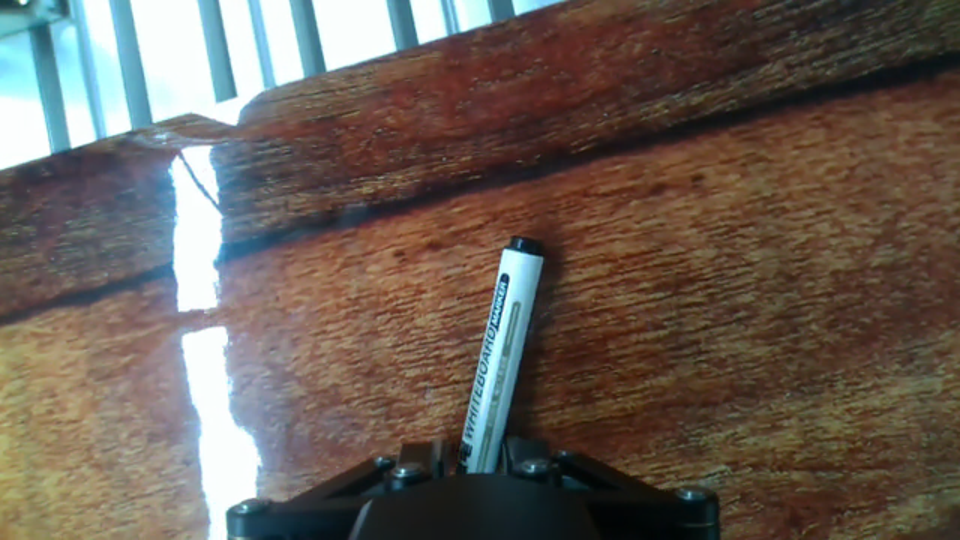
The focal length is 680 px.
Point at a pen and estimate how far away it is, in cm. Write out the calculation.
Location: (521, 260)
Endpoints: (481, 352), (519, 361)
Size in the image = √((519 - 481)² + (361 - 352)²) = 39 px
Actual size ≈ 1.5 cm
Distance = focal length · actual size / size in the image = 680 · 1.5 / 39 = 26.2 cm
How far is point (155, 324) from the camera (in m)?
0.287
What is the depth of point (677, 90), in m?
0.256
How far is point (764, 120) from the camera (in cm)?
25.1
